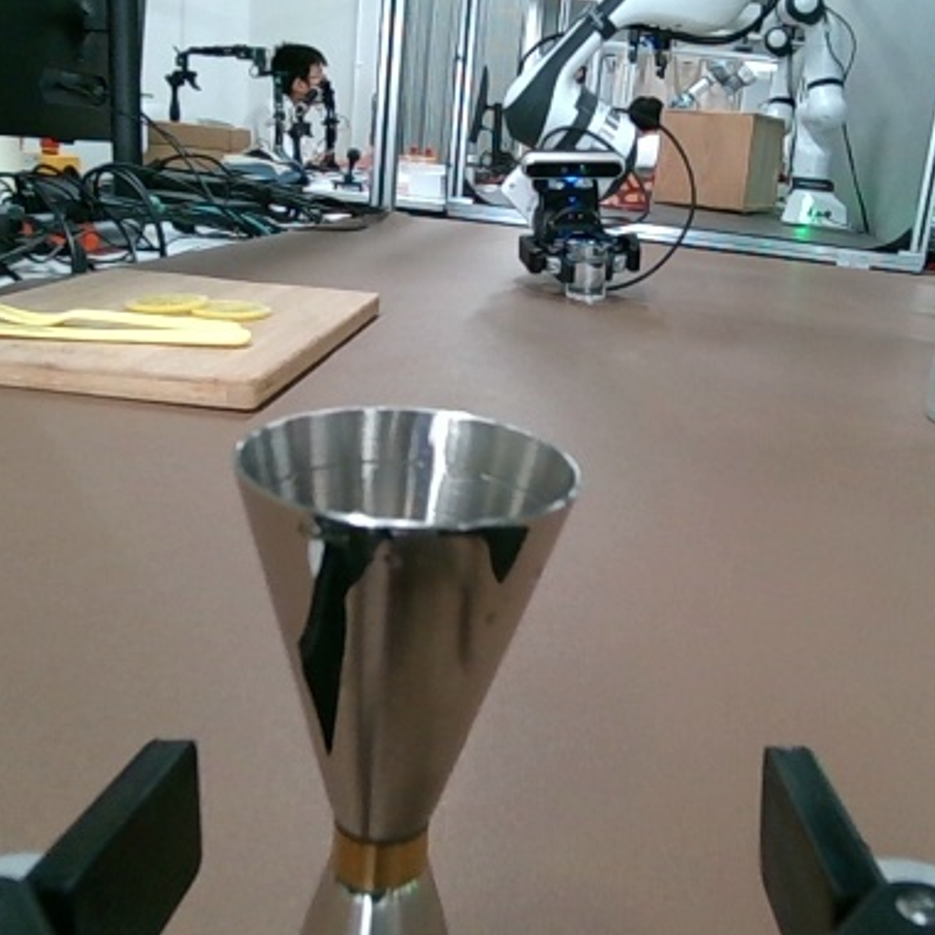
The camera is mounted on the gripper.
Question: how far should the hand go to the side and up or down to be in front of the metal jigger
Give it in cm. Leave out the unit. Positive means right and down.
Answer: -1, -5

